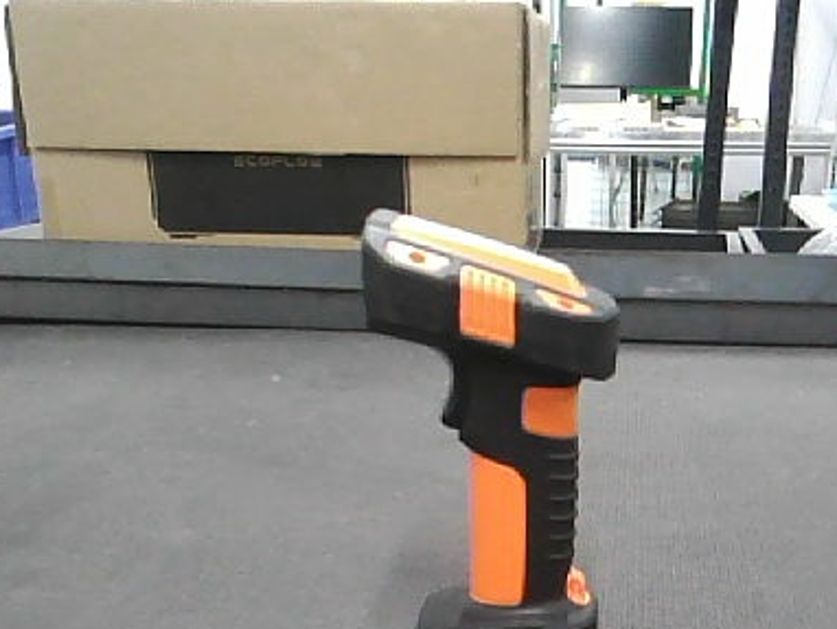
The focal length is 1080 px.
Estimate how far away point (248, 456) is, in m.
0.717
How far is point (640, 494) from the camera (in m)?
0.656
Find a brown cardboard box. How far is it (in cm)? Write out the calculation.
Location: (233, 123)
Edges: (277, 244), (279, 3)
Apparent span = √((279 - 277)² + (244 - 3)²) = 241 px
Physical span ≈ 21.8 cm
Depth = focal length × physical span / apparent span = 1080 × 21.8 / 241 = 97.7 cm
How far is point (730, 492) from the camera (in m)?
0.659
